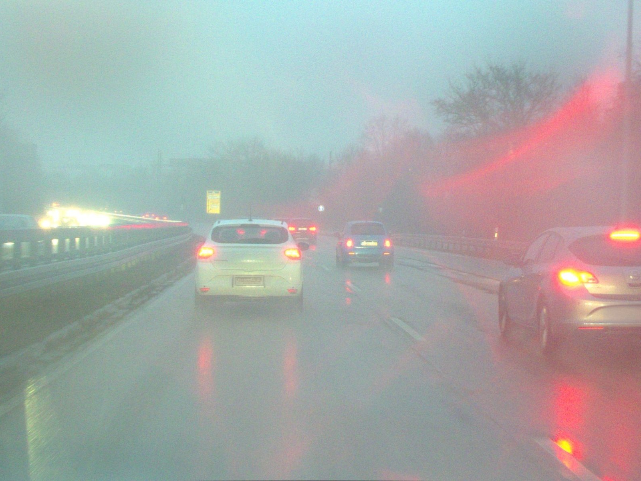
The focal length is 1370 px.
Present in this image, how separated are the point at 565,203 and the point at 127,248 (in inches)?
730

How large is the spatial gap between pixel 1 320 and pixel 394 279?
25.0 m

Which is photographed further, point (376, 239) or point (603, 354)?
point (376, 239)

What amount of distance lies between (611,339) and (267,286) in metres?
7.35

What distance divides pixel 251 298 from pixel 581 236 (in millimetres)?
7204

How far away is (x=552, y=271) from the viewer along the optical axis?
46.8ft

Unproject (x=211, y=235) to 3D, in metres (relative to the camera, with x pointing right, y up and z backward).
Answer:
(-1.63, 0.07, -20.53)

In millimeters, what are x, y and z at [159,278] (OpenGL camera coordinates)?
(-2414, -568, -20515)

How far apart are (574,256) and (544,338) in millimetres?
913

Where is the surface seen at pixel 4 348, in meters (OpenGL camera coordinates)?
(-3.43, -1.16, -14.85)

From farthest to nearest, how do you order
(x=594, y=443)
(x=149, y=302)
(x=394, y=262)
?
(x=394, y=262) → (x=149, y=302) → (x=594, y=443)

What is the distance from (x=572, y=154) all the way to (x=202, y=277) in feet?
25.5

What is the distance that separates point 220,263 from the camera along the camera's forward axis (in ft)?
67.5

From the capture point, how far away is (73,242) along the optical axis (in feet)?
77.1

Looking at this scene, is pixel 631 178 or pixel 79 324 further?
pixel 79 324

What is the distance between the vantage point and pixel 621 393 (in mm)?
14177

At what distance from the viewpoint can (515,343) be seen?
565 inches

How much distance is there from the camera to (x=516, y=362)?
1443 cm

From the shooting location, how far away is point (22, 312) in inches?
761

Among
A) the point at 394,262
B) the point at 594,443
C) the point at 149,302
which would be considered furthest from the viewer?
the point at 394,262

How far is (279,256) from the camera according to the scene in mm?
20562

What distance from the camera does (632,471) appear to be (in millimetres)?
14063

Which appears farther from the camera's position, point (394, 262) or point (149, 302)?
point (394, 262)
